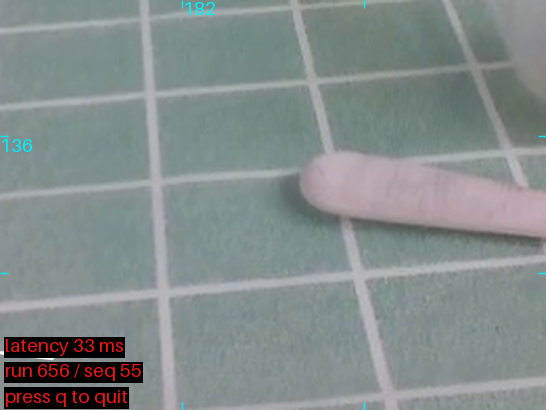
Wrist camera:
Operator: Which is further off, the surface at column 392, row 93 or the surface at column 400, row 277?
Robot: the surface at column 392, row 93
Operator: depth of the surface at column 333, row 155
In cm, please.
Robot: 33.7 centimeters
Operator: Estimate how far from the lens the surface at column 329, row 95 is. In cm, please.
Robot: 37.1 centimeters
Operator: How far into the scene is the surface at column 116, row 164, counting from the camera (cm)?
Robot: 35.2 centimeters
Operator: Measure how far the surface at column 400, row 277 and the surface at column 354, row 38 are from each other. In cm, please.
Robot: 10.4 centimeters
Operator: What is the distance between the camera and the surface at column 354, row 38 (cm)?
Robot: 39.4 centimeters
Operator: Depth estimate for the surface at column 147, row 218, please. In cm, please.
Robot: 33.4 centimeters
